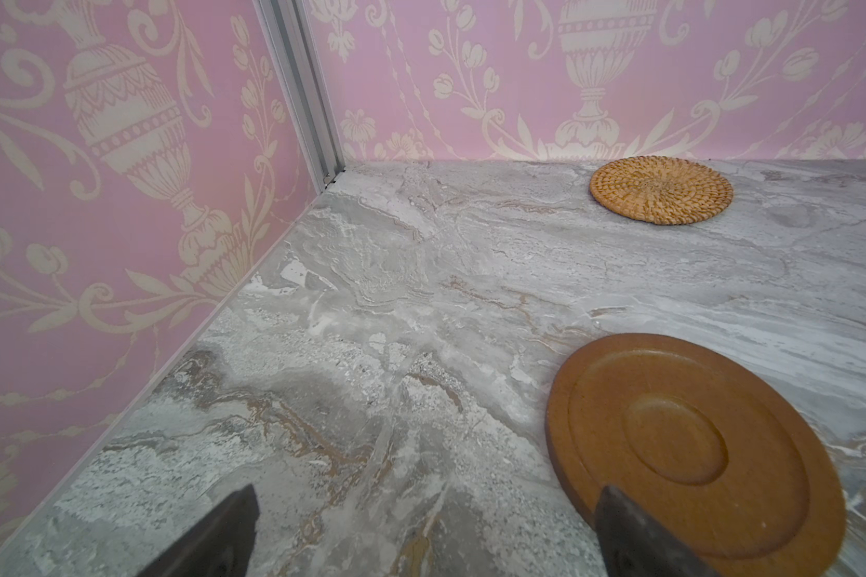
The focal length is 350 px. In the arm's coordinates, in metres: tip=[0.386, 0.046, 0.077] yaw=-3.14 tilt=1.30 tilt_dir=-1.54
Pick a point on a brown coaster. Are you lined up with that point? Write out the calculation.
Brown coaster: pixel (687, 448)
Where the gripper would land if it went straight down: (439, 576)
Offset right in the image ≈ 0.114 m
Offset up in the image ≈ 0.040 m
Image right, in the arm's axes = (cos(yaw), sin(yaw)) = (cos(-3.14), sin(-3.14)) = (-1.000, -0.002)
Image up, in the arm's axes = (-sin(yaw), cos(yaw)) = (0.002, -1.000)
Move = offset right * image right + offset up * image up = 0.114 * (-1.000, -0.002) + 0.040 * (0.002, -1.000) = (-0.114, -0.040) m
Target = tip + move = (0.386, 0.046) + (-0.114, -0.040) = (0.272, 0.006) m
Length of the move = sqrt((-0.114)^2 + (-0.040)^2) = 0.121 m
Lined up (within 0.02 m)? 0.121 >= 0.02, so no
